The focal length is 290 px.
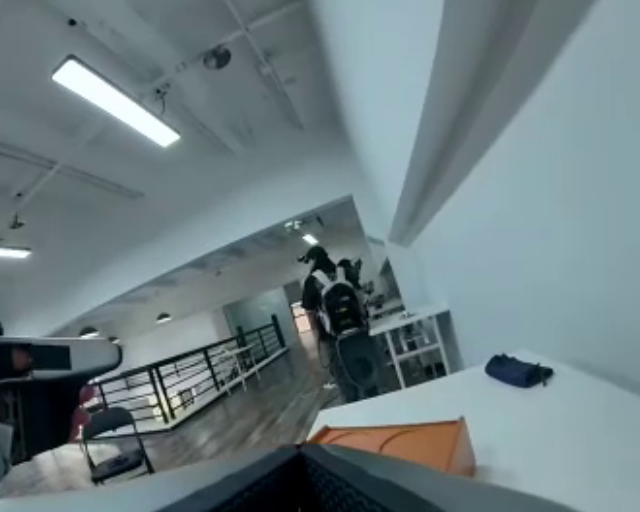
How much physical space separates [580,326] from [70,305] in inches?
219.05

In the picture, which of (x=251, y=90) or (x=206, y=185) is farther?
(x=206, y=185)

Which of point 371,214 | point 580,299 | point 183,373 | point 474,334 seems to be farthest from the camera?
point 183,373

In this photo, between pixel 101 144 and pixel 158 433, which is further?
pixel 158 433

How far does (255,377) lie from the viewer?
4482 millimetres

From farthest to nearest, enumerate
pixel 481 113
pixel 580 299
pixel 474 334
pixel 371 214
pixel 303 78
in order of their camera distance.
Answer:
pixel 371 214 → pixel 303 78 → pixel 474 334 → pixel 481 113 → pixel 580 299

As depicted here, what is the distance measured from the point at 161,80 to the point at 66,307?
3.933m

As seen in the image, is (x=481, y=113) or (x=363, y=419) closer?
(x=363, y=419)

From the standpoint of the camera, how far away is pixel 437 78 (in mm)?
697

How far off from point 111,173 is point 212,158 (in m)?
1.255

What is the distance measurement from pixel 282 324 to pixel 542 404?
432.6cm

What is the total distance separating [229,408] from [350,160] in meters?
3.653

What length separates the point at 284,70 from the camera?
242.4 cm

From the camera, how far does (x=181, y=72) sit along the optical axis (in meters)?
1.999

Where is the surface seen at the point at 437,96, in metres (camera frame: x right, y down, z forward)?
(0.332, -0.461, 0.778)

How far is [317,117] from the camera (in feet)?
10.591

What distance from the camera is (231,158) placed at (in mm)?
3476

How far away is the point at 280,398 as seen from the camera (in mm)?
3568

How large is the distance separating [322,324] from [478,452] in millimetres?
1927

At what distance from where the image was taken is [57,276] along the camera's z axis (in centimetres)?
383.7

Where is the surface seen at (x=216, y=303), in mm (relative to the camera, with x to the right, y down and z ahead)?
(-1679, 745, 4522)

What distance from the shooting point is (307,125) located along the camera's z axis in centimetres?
330.4

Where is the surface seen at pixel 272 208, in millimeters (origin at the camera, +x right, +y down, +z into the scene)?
(-531, -542, 3301)
